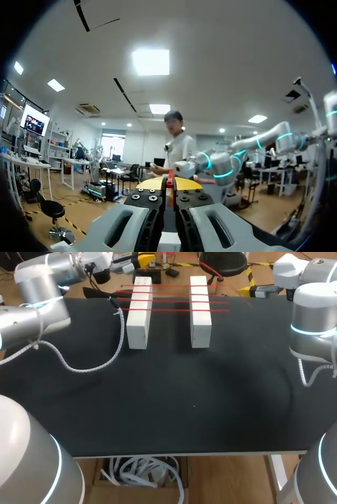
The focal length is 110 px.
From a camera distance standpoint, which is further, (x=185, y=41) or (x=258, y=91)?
(x=258, y=91)

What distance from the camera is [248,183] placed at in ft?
10.332

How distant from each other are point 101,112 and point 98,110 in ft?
0.637

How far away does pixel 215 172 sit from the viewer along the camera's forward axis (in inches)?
18.87

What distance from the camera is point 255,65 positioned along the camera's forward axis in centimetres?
132.2

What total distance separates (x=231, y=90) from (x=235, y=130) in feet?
10.332

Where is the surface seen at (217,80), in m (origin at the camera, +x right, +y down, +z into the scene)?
(0.951, -1.008, 1.981)

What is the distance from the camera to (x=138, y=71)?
1.761m

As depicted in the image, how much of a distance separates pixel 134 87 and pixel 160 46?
1.224 meters

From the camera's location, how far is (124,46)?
123.5 cm

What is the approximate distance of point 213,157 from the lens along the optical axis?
1.648 ft

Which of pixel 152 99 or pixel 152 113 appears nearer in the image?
pixel 152 99

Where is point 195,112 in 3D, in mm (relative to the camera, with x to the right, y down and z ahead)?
(797, -566, 3472)

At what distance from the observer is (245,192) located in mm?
2584

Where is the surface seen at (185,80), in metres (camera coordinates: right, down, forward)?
(0.284, -0.995, 2.112)

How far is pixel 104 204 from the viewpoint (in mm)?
1658

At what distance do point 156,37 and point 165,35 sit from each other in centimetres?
13.4

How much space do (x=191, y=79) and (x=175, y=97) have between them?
0.802 meters

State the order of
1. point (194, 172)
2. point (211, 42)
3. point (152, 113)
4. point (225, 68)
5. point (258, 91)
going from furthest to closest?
point (152, 113), point (258, 91), point (225, 68), point (211, 42), point (194, 172)

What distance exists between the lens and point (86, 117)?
3836 millimetres

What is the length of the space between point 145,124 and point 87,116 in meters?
2.646

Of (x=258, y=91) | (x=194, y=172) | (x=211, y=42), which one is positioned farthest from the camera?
(x=258, y=91)

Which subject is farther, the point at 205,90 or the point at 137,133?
the point at 137,133
